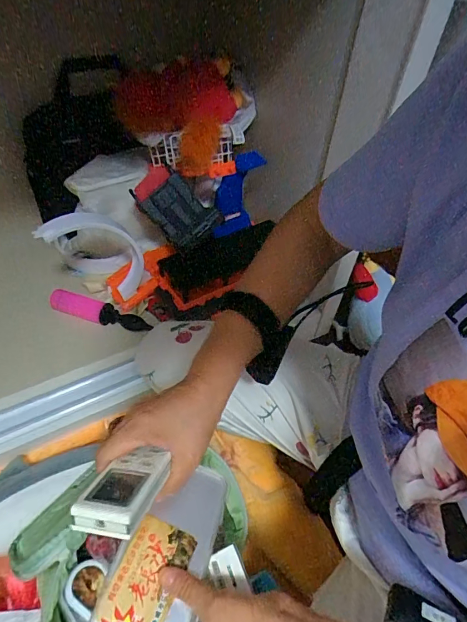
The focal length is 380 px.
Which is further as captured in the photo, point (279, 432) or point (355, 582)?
point (279, 432)

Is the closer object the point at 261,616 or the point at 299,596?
the point at 261,616

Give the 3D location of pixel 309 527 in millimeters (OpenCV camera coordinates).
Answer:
(121, 343, 607)

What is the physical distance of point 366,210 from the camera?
0.347 m

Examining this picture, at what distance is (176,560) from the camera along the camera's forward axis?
1.110ft

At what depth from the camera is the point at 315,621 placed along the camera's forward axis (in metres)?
0.289

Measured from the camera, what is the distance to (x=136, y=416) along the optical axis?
13.04 inches

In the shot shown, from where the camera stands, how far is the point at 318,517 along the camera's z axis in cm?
62.6

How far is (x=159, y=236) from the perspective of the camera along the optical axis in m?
0.899

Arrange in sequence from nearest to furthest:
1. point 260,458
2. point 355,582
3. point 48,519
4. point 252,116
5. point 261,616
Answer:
point 261,616
point 355,582
point 48,519
point 260,458
point 252,116

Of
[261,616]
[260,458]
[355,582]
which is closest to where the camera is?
[261,616]

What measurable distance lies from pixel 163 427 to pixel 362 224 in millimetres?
255

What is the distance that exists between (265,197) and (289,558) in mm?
697

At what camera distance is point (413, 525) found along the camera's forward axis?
27.0 centimetres

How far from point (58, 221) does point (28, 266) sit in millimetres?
286

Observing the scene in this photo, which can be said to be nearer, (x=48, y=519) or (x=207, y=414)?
(x=207, y=414)

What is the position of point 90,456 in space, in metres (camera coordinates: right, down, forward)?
(-0.232, 0.237, 0.626)

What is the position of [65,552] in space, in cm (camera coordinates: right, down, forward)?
(-17.5, 25.2, 40.1)

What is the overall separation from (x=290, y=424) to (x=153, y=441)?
8.74 inches

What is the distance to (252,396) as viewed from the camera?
1.647 ft

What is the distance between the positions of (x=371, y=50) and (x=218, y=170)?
355mm

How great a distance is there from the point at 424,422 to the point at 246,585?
218 mm

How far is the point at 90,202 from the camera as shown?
0.926 meters
